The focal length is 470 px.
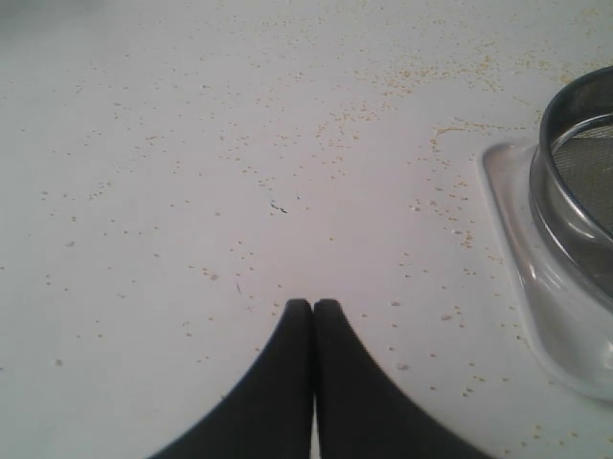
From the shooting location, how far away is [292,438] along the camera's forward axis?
0.063 m

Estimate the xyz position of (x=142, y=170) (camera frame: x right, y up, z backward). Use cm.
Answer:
(-12.3, 2.8, -35.8)

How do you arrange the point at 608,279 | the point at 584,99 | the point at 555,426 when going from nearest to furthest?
the point at 555,426 < the point at 608,279 < the point at 584,99

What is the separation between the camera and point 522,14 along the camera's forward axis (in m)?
0.519

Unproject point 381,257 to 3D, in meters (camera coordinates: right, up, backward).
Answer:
(0.047, -0.030, -0.289)

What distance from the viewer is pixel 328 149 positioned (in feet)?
1.209

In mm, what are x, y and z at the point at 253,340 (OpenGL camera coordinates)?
(-28, -71, -252)

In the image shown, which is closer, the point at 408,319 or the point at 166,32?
the point at 408,319

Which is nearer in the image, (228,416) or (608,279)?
(228,416)

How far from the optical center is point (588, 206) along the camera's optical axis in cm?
30.8

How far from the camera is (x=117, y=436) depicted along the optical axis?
0.219 meters

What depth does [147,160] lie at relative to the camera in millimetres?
368

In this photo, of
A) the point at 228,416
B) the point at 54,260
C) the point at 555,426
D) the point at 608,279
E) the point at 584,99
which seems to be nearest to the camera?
the point at 228,416

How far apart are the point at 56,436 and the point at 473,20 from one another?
0.520 meters

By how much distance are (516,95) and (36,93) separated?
435 mm

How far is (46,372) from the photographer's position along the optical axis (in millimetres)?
243

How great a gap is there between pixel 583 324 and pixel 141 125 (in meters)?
0.348

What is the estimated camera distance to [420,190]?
33.1 cm

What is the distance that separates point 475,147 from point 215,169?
19.8cm

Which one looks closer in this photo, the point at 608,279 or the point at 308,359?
the point at 308,359

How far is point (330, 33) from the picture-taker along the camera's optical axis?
507 millimetres

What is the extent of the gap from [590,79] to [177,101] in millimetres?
323

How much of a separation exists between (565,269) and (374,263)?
106 mm
